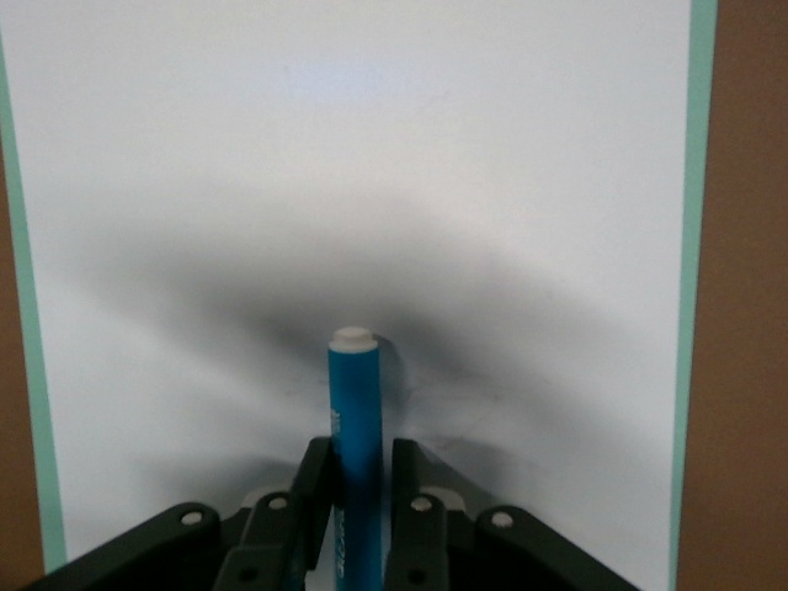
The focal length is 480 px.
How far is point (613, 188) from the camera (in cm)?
15.0
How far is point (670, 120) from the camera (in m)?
0.15
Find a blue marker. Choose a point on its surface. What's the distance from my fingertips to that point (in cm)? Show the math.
Where the fingertips would meet: at (365, 471), depth ≈ 16.4 cm
Blue marker: at (355, 420), depth ≈ 14.5 cm
Forward = object depth - fingertip depth = 14.5 - 16.4 = -1.9 cm
Right of the fingertips ≈ -0.2 cm
Down from the fingertips ≈ -2.3 cm
Straight-line distance = sqrt(forward^2 + right^2 + down^2) = sqrt((-1.9)^2 + (-0.2)^2 + (-2.3)^2) = 3.0 cm
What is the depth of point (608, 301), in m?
0.15
